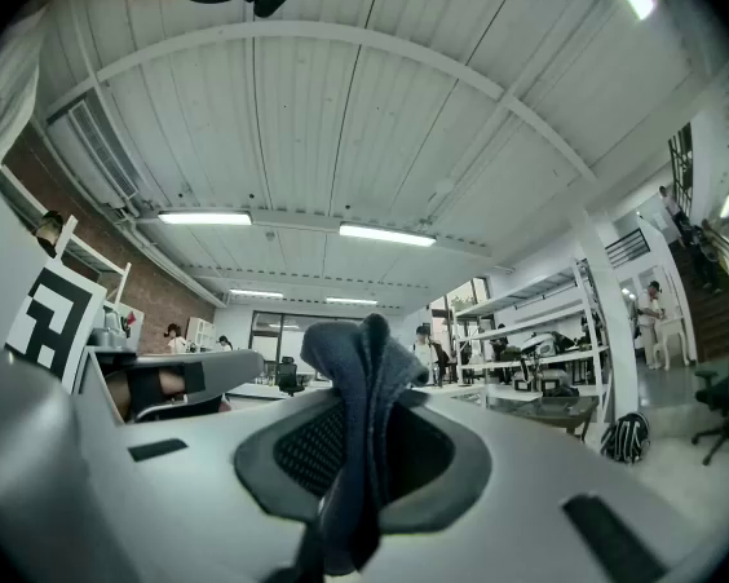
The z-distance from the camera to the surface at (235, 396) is 4358 mm.
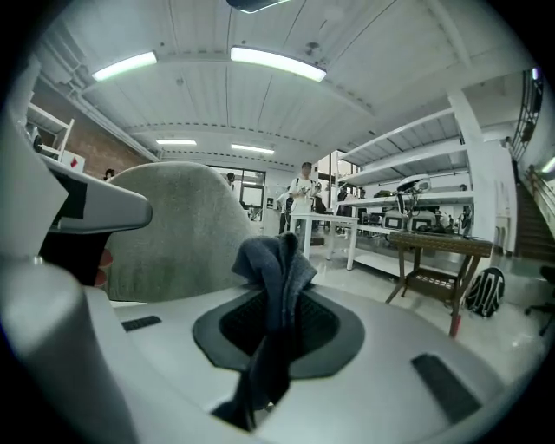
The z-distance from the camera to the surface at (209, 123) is 2560 mm.
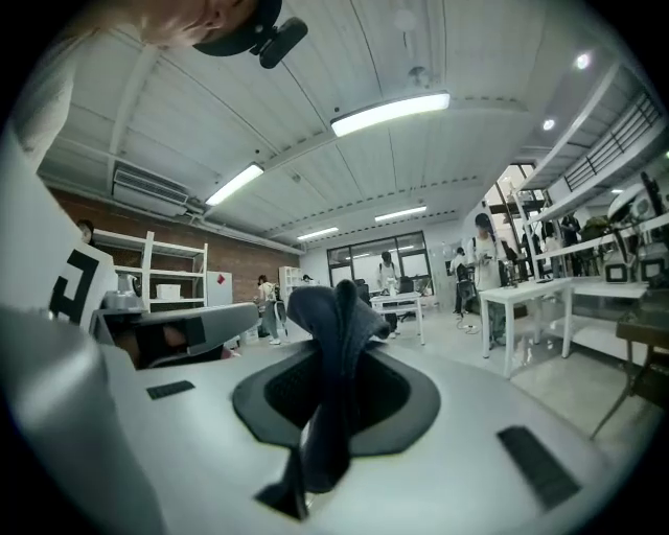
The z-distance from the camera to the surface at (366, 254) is 5024 mm.
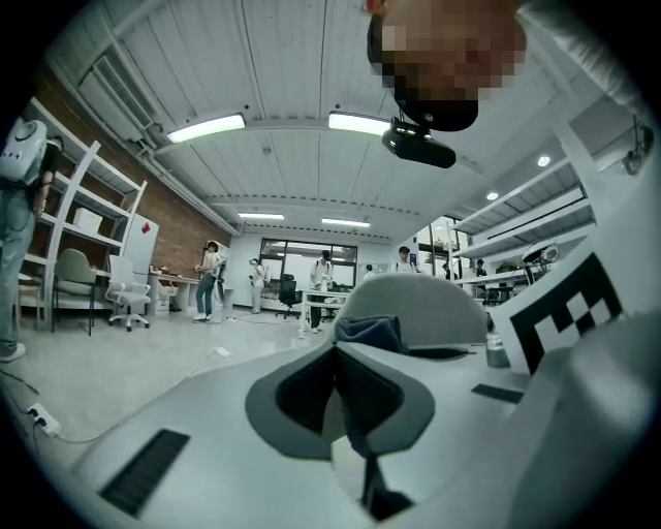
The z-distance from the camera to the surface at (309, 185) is 2978 mm.
